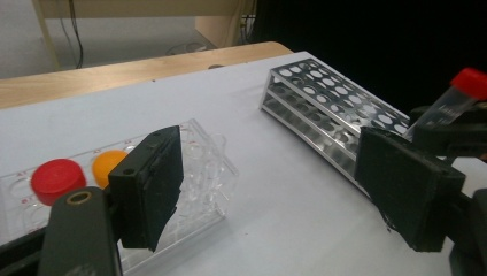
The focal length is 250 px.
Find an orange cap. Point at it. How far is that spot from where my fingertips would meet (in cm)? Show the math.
Where the fingertips would meet: pixel (265, 142), depth ≈ 11.2 cm
Orange cap: pixel (108, 159), depth ≈ 13.4 cm
Ahead = object depth − fingertip depth = 13.4 − 11.2 = 2.2 cm
Right of the fingertips ≈ -8.3 cm
Down from the fingertips ≈ 0.9 cm
Straight-line distance = √(ahead² + right² + down²) = √(2.2² + (-8.3)² + 0.9²) = 8.6 cm
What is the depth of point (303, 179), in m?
0.320
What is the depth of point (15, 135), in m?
0.278
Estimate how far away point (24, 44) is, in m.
1.582
